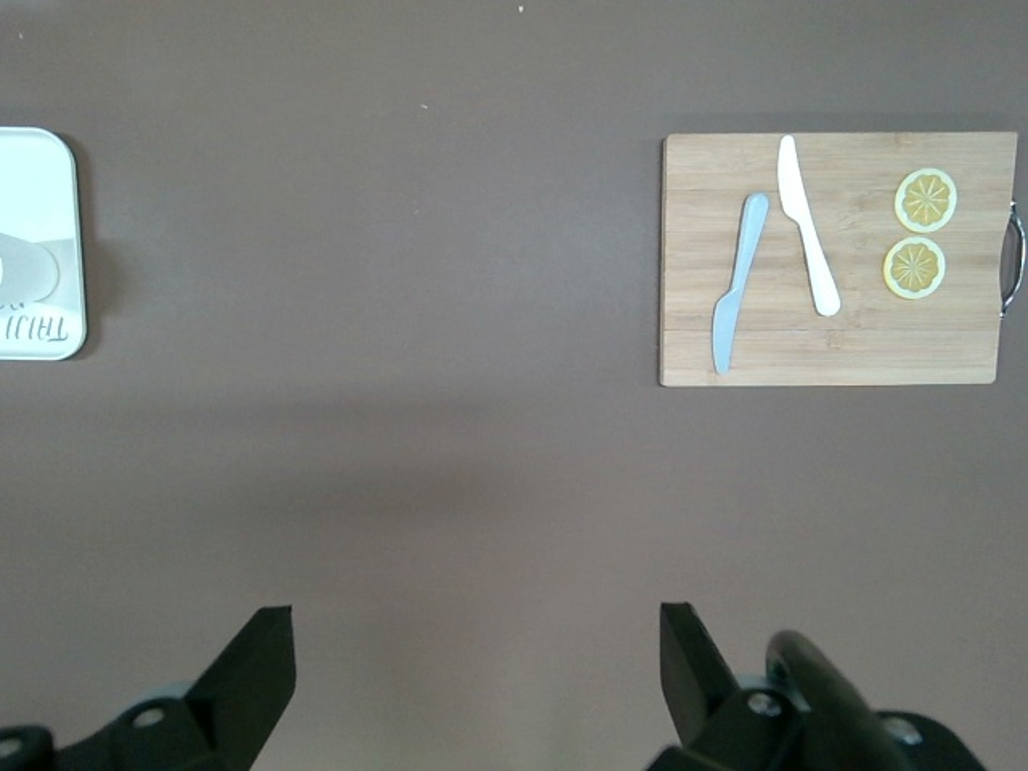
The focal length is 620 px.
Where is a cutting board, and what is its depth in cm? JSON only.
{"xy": [887, 338], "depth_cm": 60.6}
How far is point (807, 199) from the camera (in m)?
0.59
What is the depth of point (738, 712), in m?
0.10
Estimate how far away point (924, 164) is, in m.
0.59
